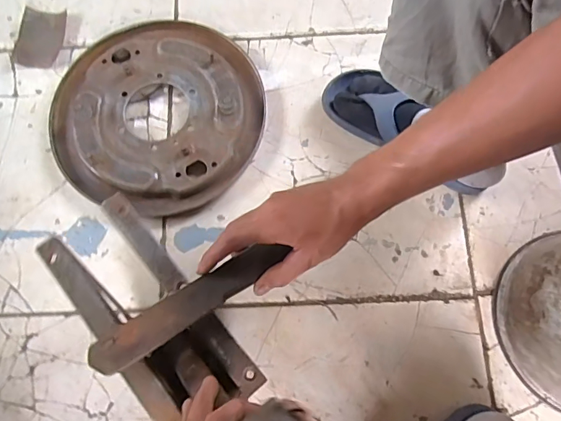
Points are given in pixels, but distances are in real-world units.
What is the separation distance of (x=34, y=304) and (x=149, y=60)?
1.216 feet

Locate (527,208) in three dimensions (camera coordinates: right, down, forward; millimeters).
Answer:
(335, -2, 597)

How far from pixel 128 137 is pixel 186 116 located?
0.088 metres

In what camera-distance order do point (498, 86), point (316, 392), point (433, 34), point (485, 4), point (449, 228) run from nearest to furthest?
1. point (498, 86)
2. point (485, 4)
3. point (433, 34)
4. point (316, 392)
5. point (449, 228)

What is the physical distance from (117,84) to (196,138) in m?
0.145

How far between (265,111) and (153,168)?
0.580 feet

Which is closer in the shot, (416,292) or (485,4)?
(485,4)

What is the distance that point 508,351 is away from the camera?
0.536 meters

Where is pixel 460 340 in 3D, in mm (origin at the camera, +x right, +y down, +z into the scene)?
(222, 161, 543)

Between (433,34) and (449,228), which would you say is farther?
(449,228)

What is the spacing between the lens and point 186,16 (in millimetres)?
672

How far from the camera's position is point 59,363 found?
1.797 feet

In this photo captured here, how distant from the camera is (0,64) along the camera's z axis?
661 millimetres

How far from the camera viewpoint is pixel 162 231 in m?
0.590

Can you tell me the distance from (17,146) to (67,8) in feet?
0.771

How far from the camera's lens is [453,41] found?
0.422m

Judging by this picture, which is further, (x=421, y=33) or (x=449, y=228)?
(x=449, y=228)

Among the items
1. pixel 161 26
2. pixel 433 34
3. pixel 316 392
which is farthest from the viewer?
pixel 161 26

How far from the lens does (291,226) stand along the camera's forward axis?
0.372 meters

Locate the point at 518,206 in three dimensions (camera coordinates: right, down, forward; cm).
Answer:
(32.3, -0.5, 59.7)

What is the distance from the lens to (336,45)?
26.50 inches

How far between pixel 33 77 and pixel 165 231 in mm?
318

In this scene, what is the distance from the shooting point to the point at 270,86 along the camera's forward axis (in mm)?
650
